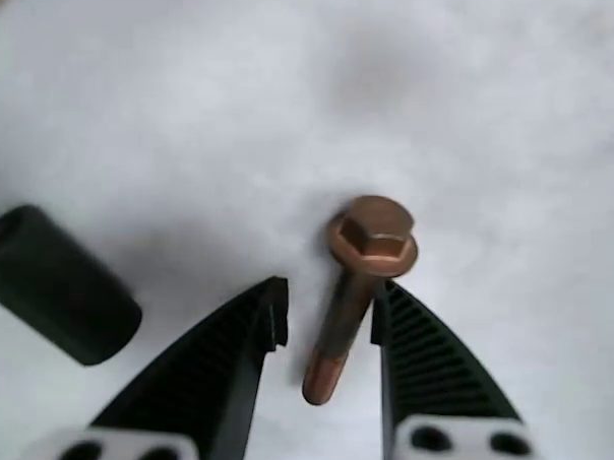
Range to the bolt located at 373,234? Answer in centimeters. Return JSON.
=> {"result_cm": 10.4}
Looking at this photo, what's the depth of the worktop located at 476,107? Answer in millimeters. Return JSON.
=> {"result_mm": 102}
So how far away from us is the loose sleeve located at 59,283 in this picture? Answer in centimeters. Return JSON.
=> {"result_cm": 10.0}
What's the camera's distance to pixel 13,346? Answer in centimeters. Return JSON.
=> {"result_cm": 13.5}
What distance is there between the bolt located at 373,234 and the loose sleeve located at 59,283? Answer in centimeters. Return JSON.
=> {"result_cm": 6.9}
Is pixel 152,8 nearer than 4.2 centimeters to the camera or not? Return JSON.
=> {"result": false}
